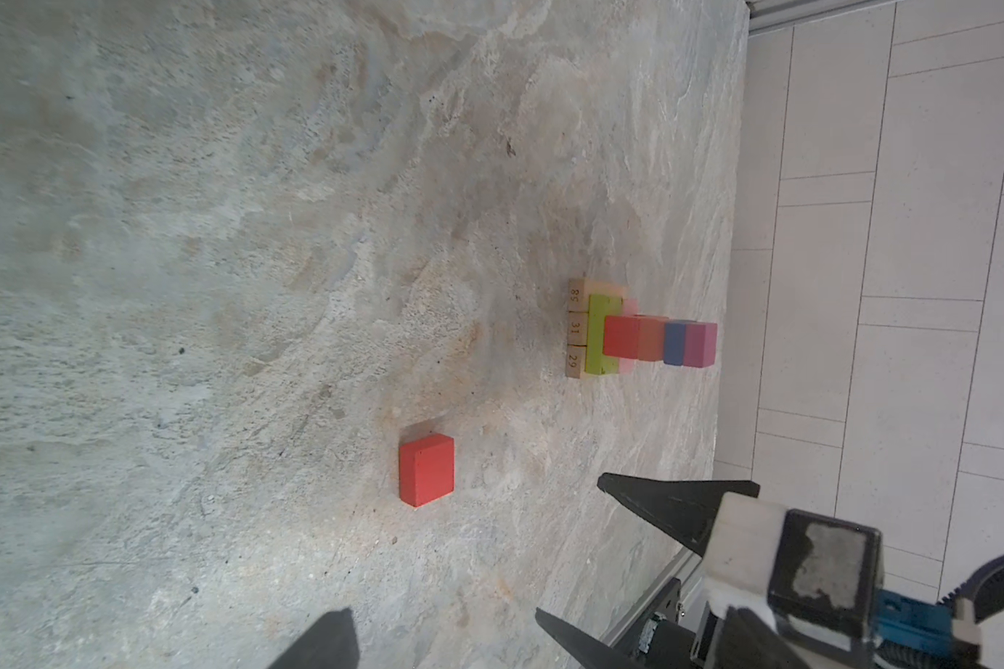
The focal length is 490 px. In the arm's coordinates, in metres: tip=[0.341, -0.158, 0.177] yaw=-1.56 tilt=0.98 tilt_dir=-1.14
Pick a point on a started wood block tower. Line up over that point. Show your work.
Started wood block tower: at (613, 337)
Going straight down, the gripper lands at: (189, 463)
Gap right in the image: about 0.273 m
Gap up in the image: about 0.027 m
Image right, in the arm's axes = (cos(yaw), sin(yaw)) = (cos(-1.56), sin(-1.56)) = (0.011, -1.000)
Image up, in the arm's axes = (-sin(yaw), cos(yaw)) = (1.000, 0.011)
Move = gap right * image right + gap up * image up = 0.273 * (0.011, -1.000) + 0.027 * (1.000, 0.011) = (0.030, -0.273) m
Target = tip + move = (0.341, -0.158) + (0.030, -0.273) = (0.371, -0.431) m
Length of the move = sqrt(0.030^2 + (-0.273)^2) = 0.275 m
Lined up already (within 0.02 m)? 0.275 >= 0.02, so no
